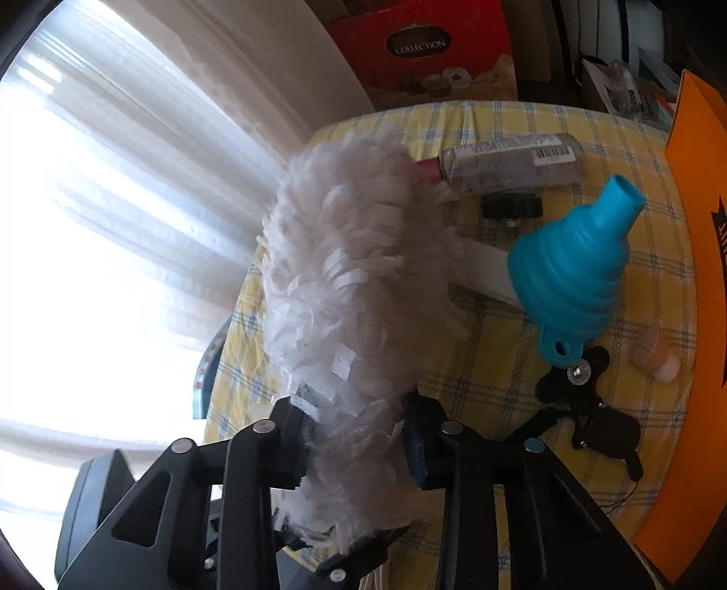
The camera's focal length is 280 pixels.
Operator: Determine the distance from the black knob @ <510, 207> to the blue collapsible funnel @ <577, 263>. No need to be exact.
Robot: about 56 millimeters
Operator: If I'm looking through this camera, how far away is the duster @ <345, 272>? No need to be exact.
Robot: about 93 millimeters
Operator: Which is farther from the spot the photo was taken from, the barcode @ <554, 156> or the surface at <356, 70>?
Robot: the surface at <356, 70>
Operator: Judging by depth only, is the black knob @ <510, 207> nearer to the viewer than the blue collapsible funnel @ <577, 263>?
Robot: nope
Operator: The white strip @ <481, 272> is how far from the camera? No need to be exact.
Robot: about 134 millimeters
